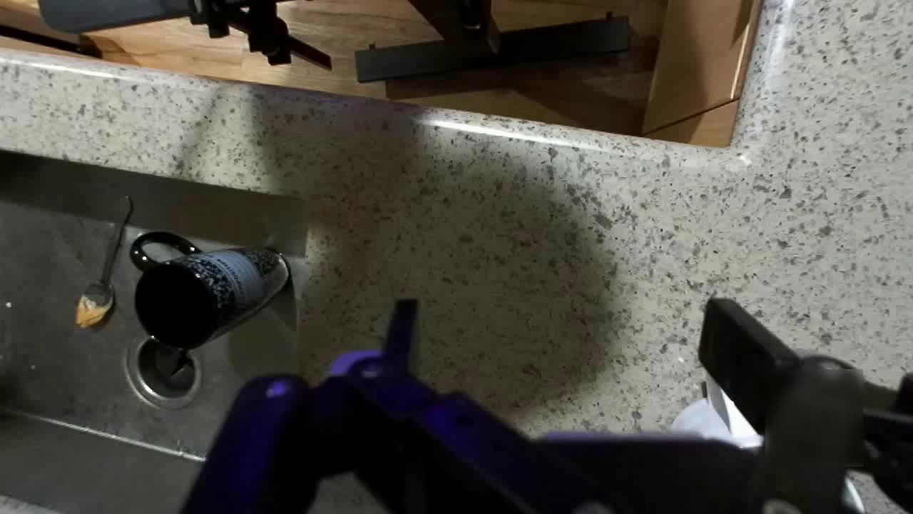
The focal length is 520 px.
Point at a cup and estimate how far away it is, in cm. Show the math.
Position in the image: (204, 290)
Opposite edges: (196, 347), (211, 252)
Size in pixels = √((211 − 196)² + (347 − 252)²) = 96 px
Actual size ≈ 9.2 cm
Distance from the camera = focal length × actual size / size in pixels = 520 × 9.2 / 96 = 49.8 cm
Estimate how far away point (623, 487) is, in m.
0.083
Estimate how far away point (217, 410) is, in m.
0.681
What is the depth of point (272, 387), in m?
0.105
